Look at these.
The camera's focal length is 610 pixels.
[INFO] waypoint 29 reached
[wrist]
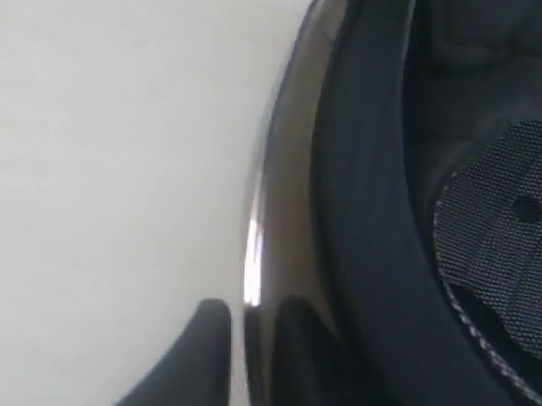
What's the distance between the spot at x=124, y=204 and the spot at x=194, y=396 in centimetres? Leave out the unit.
18.1
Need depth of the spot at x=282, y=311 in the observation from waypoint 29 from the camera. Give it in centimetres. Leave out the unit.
11.2
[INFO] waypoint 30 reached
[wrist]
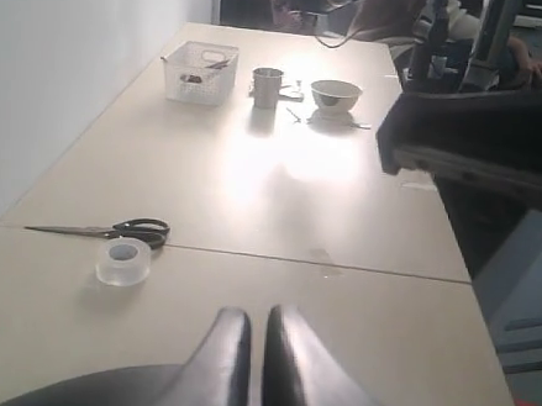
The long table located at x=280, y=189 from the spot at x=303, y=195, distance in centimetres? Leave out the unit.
4.3
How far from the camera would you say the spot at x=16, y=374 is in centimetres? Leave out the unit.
65.8
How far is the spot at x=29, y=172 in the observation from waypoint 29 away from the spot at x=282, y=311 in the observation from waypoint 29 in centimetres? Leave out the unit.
17.1
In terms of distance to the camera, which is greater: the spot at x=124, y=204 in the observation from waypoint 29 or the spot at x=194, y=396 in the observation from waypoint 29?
spot at x=124, y=204 in the observation from waypoint 29
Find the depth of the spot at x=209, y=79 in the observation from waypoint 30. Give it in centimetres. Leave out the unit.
135.0
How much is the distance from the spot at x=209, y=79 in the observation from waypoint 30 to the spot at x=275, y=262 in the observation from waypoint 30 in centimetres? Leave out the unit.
61.9
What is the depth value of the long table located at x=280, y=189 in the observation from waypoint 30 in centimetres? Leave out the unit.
105.5
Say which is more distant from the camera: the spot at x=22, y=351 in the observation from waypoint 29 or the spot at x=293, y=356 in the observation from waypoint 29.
spot at x=22, y=351 in the observation from waypoint 29
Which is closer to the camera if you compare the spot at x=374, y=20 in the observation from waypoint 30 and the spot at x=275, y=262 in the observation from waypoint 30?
spot at x=275, y=262 in the observation from waypoint 30
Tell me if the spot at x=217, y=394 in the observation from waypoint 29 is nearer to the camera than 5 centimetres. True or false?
False
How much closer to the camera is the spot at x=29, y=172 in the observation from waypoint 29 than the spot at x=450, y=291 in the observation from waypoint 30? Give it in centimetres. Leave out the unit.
58.4
